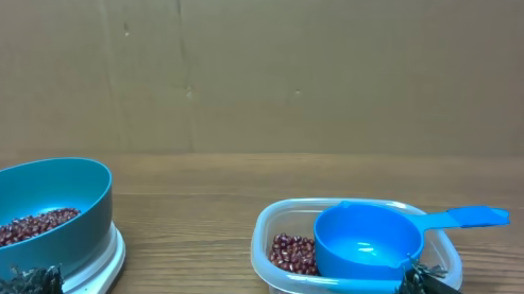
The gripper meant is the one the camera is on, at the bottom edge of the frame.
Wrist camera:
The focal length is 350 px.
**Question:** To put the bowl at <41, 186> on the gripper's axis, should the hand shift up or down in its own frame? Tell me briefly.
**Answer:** It's down.

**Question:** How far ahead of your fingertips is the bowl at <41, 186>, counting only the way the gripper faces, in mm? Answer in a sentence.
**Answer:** The forward offset of the bowl at <41, 186> from the gripper's fingertips along the gripper's pointing direction is 279 millimetres.

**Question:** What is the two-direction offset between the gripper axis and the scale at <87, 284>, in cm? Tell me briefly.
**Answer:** Go 13.8 centimetres to the left and 17.2 centimetres down.

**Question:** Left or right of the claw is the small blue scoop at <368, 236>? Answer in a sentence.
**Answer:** The small blue scoop at <368, 236> is positioned to the gripper's right.

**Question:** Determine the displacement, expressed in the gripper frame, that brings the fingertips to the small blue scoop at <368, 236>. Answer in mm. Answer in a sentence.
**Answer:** Move 129 millimetres to the right, 132 millimetres down and 198 millimetres forward.

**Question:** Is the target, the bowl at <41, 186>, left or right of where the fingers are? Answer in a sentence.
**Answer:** Relative to the gripper, the bowl at <41, 186> is on the left.

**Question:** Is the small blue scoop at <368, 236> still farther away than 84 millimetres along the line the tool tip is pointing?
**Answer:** Yes

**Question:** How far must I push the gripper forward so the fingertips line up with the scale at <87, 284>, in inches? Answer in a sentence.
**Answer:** Counting only the direction the gripper points, the scale at <87, 284> is ahead of the jaw tips by 6.8 inches.

